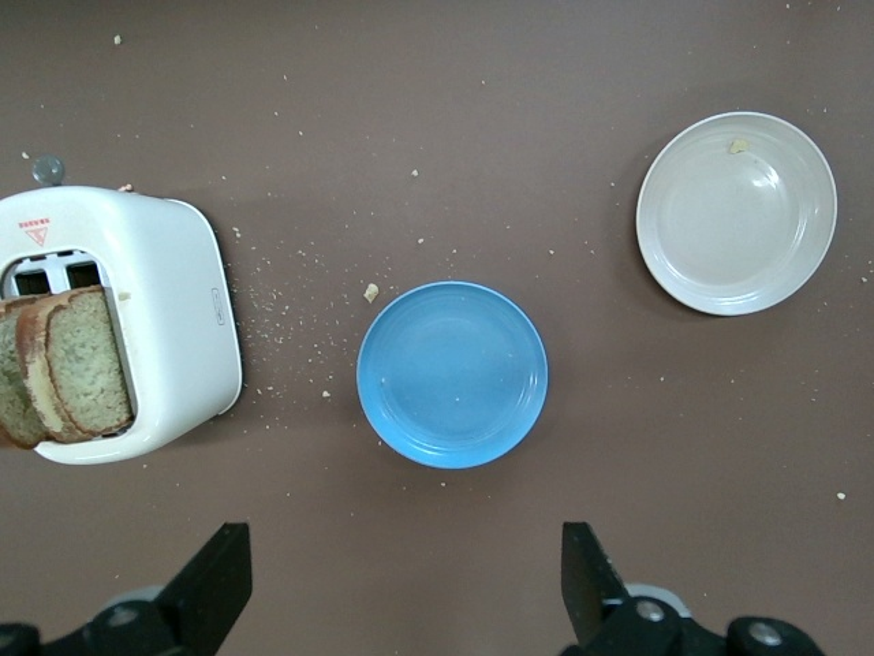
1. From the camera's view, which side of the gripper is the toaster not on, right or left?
right
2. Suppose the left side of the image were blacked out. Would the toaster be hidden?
yes
